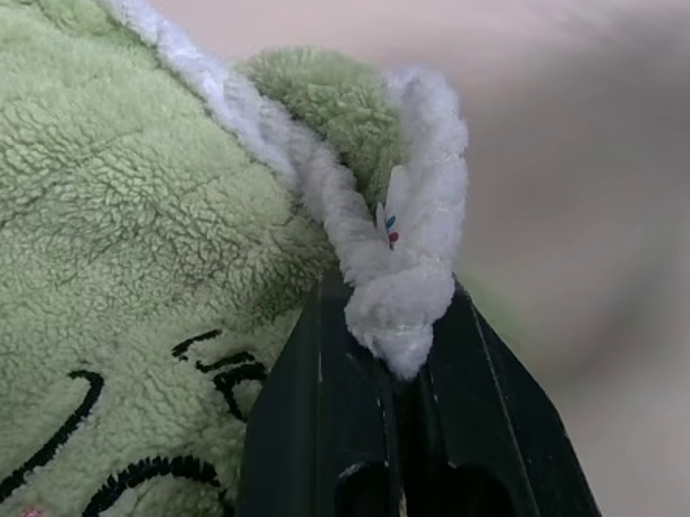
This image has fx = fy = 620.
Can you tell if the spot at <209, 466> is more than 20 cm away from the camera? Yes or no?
no
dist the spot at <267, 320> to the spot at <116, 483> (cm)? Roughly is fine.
3 cm
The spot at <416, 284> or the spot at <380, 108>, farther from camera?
the spot at <380, 108>
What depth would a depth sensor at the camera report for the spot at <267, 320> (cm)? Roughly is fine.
10 cm
